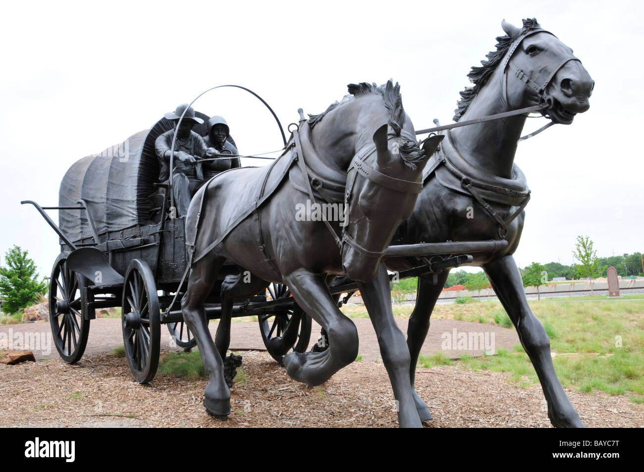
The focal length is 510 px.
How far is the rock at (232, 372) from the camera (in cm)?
534.8
